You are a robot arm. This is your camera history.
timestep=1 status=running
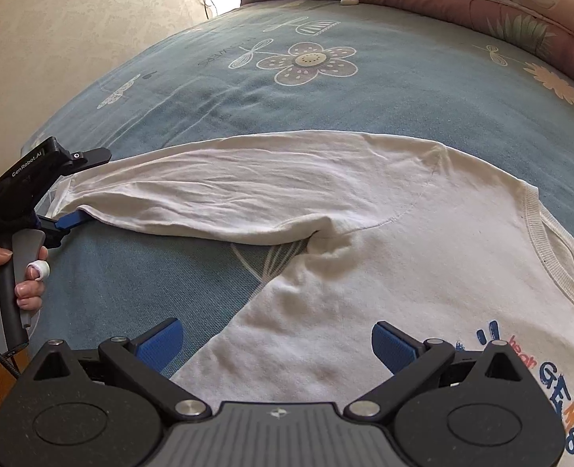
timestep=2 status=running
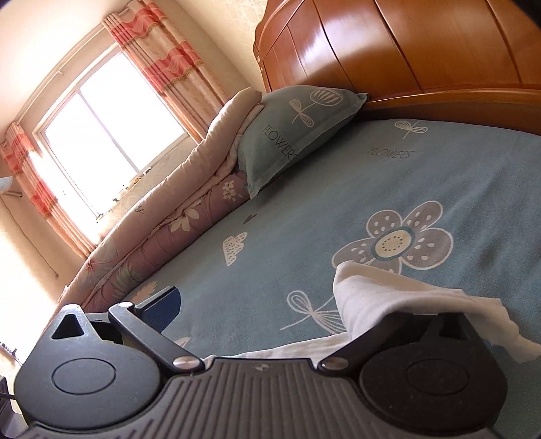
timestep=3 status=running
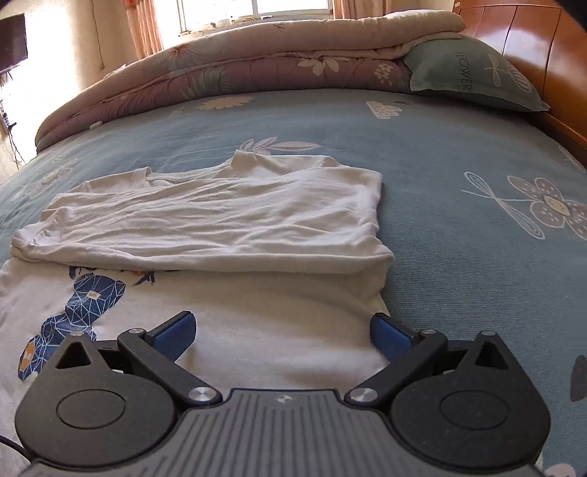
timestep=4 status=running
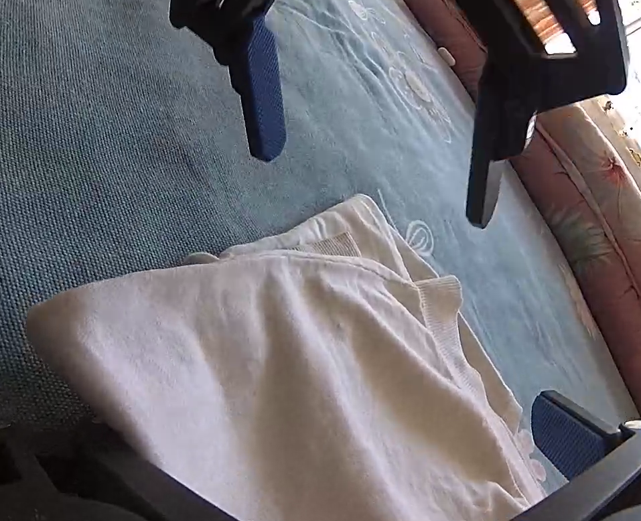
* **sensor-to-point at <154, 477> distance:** 2.9 inches
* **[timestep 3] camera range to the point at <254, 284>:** 6.8 inches
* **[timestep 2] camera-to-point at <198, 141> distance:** 83.5 inches
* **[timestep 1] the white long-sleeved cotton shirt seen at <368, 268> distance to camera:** 8.0 inches
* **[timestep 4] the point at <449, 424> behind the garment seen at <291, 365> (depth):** 2.7 inches
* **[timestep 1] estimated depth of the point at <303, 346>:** 7.1 inches
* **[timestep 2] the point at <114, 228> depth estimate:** 33.0 inches
